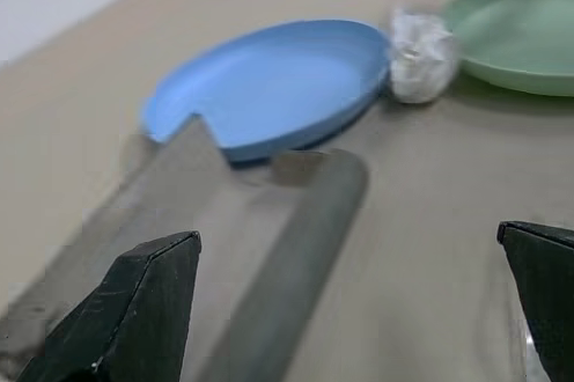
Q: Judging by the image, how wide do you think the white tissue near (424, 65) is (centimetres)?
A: 4.4
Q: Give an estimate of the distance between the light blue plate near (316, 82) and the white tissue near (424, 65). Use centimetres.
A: 9.0
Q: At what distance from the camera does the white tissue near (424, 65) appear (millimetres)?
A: 295
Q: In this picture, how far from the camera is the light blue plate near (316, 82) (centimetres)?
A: 35.4
